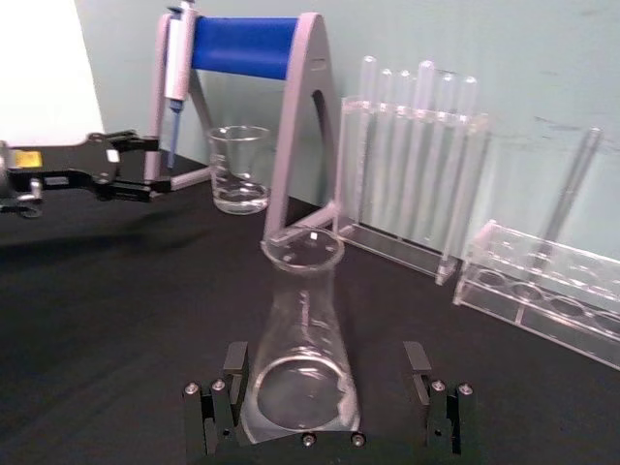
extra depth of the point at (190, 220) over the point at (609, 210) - 19.2 cm
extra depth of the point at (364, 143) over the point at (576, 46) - 13.5 cm
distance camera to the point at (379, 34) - 45.8 cm
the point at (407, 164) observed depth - 48.7 cm
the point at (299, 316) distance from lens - 22.1 cm
